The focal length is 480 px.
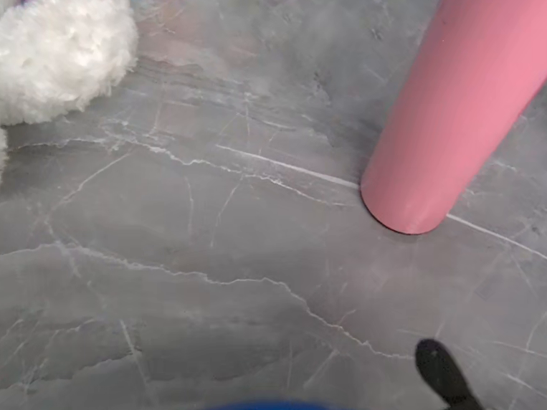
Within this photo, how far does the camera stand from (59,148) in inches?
13.16

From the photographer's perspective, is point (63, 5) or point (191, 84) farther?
point (191, 84)

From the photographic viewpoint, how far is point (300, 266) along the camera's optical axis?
0.310 metres

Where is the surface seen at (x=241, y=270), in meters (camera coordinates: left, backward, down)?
(0.020, -0.303, 0.039)

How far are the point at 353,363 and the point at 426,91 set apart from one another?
0.493 feet

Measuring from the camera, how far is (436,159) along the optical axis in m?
0.280

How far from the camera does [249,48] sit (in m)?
0.417

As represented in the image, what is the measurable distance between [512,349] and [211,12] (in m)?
0.350

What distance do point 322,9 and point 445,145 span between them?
0.244m

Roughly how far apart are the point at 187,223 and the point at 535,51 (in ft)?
0.705

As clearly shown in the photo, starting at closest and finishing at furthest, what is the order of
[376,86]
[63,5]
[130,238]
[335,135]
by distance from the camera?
[63,5] < [130,238] < [335,135] < [376,86]

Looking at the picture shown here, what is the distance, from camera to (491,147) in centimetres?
26.7

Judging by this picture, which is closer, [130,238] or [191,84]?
[130,238]

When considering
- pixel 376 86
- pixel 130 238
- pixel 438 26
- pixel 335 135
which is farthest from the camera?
pixel 376 86

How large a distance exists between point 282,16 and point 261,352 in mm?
297

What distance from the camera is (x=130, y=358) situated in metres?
0.267

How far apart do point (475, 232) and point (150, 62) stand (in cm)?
27.9

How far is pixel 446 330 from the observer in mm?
300

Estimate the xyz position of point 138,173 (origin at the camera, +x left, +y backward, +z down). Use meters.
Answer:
(0.093, -0.331, -0.019)

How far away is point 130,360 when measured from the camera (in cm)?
26.6

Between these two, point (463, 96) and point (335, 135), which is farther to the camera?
point (335, 135)

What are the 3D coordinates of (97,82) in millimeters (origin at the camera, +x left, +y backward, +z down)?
(105, -291, -68)

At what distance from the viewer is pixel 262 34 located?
42.9 cm
